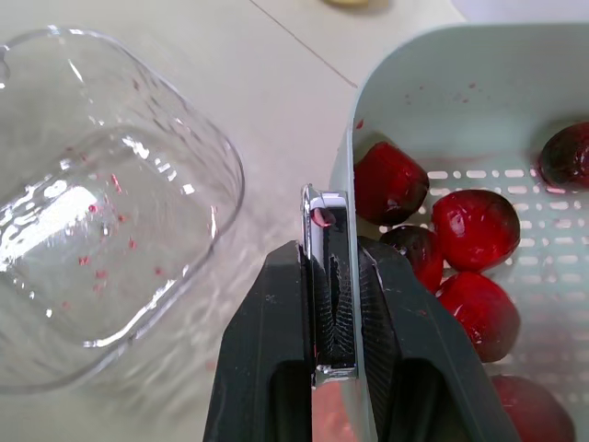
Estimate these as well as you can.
Estimate how far from the lens the point at (454, 196) is. 13.7 centimeters
Does the point at (19, 281) or the point at (367, 425) sit farther from the camera? the point at (19, 281)
Is the point at (179, 426) nearer to the camera than the point at (489, 174), or the other way round? the point at (489, 174)
Let me know whether the point at (254, 256) is farther from the camera than 58 centimeters. no
How much distance separates the camera from the point at (112, 150)? 24.7 centimeters
How far does the point at (367, 425) sit from the point at (19, 281)? 22.6 centimeters
